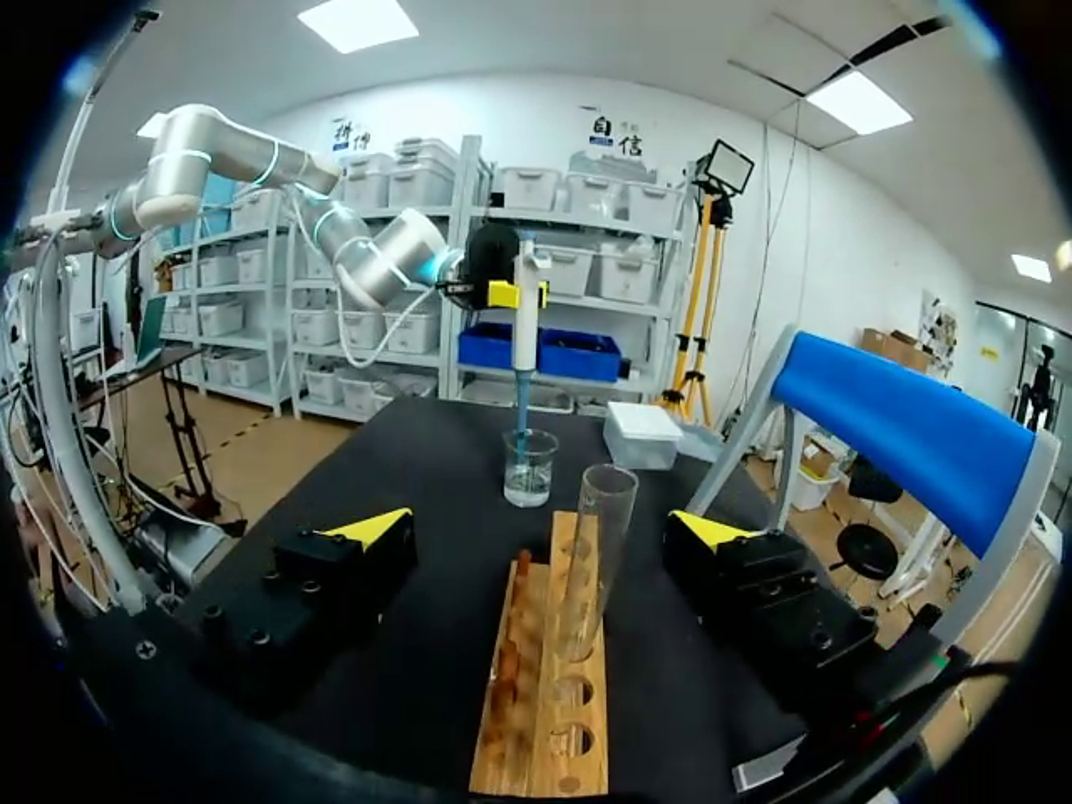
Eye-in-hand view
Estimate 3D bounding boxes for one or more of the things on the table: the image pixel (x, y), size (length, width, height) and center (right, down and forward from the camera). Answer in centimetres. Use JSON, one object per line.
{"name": "glass beaker", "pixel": [608, 474], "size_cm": [2.2, 2.0, 20.6], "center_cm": [1.8, 12.5, 15.9]}

